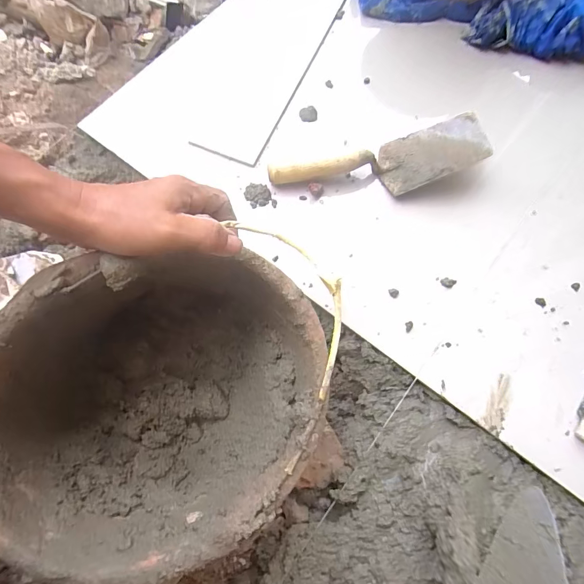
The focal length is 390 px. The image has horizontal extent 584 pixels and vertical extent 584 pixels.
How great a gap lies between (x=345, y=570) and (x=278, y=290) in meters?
0.307

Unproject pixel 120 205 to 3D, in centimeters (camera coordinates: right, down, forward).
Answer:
(-11.6, -5.8, 26.0)

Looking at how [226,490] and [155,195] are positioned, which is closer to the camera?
[155,195]

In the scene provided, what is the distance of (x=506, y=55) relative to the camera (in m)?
0.642

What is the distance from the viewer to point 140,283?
440 millimetres

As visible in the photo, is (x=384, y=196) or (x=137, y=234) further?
(x=384, y=196)

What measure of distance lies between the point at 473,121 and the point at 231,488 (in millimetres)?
530

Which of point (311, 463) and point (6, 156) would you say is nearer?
point (6, 156)

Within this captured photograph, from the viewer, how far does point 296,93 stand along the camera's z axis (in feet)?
1.919

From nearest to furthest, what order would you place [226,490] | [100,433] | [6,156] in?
[6,156]
[226,490]
[100,433]

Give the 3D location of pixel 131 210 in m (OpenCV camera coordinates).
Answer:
(-0.108, -0.055, 0.259)

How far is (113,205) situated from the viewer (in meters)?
0.259

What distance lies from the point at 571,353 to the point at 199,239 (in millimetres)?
472

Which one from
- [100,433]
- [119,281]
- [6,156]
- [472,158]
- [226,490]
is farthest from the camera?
[472,158]

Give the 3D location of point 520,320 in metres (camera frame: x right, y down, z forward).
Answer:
(0.289, 0.036, 0.487)

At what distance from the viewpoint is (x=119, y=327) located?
428 mm

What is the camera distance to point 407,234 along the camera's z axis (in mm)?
520

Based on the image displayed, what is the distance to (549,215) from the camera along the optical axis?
53.6 cm

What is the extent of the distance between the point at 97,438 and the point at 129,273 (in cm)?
21.2

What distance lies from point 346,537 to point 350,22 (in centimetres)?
77.8

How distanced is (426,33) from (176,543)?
0.798m

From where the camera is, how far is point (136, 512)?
0.350 m

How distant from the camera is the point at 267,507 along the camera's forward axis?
30.5 centimetres
